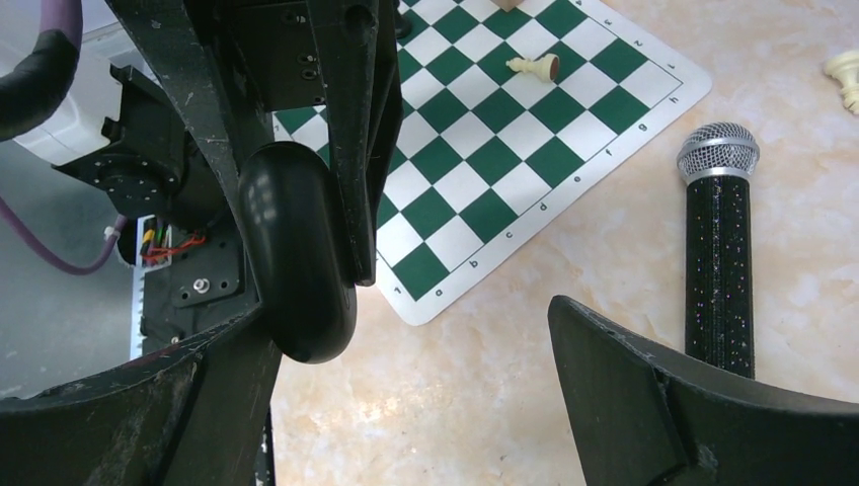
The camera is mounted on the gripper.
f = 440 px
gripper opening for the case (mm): 28
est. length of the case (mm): 66
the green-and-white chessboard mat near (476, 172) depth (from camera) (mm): 388
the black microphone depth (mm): 293
